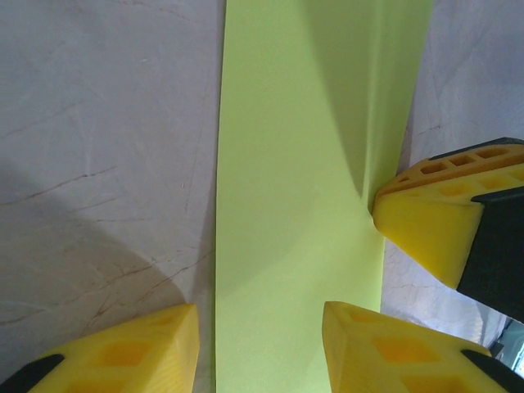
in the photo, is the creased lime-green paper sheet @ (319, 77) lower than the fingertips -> No
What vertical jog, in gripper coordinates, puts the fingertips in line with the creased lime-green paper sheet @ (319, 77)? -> Up: 6 centimeters
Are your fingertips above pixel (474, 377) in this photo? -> Yes
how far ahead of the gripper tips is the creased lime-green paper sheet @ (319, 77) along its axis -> 4 centimeters
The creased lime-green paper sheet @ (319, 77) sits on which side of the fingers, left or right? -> Right
